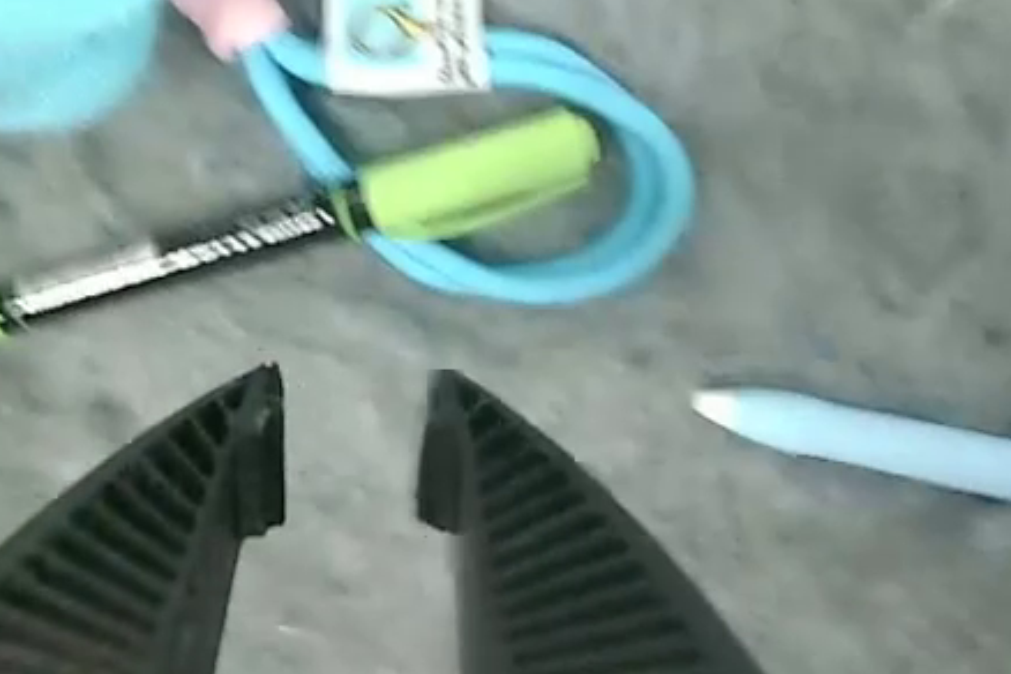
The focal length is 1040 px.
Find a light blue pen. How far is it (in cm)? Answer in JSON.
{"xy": [908, 444], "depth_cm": 19.8}
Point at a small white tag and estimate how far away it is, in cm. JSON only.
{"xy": [400, 17], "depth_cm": 19.7}
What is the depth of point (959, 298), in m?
0.201
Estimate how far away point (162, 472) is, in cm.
11.2
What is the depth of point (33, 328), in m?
0.207
